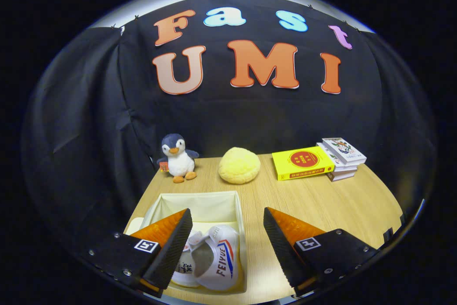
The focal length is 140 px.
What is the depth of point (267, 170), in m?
0.644
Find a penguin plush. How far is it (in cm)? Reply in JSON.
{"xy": [180, 156], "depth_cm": 58.1}
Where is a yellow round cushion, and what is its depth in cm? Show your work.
Pixel: (240, 164)
Edge pixels: (222, 158), (256, 175)
Apparent size = √((256 − 222)² + (175 − 158)²) = 38 px
Physical size ≈ 15.4 cm
Distance from the camera = focal length × physical size ÷ apparent size = 140 × 15.4 ÷ 38 = 56.7 cm
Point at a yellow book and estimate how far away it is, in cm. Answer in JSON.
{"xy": [301, 163], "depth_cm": 57.9}
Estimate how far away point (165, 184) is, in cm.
60.4
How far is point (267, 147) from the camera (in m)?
0.829
